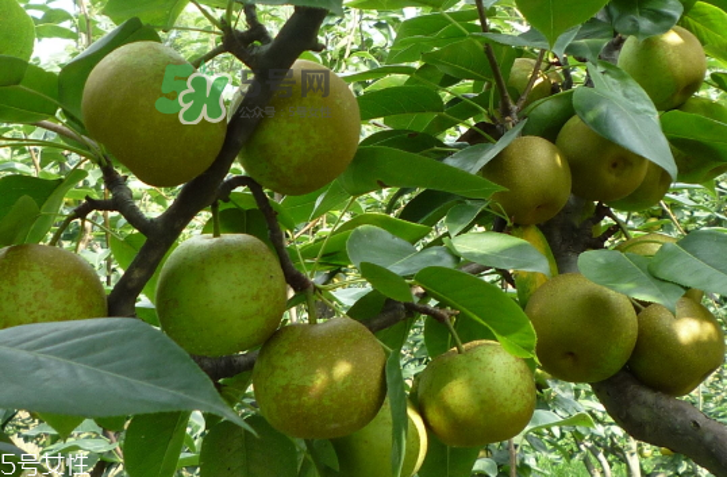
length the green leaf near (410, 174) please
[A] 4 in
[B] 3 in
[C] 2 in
A

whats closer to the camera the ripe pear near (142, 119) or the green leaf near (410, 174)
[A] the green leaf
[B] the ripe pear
B

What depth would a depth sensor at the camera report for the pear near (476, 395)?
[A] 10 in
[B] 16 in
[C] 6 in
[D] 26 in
D

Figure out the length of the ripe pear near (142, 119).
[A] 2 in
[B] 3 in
B

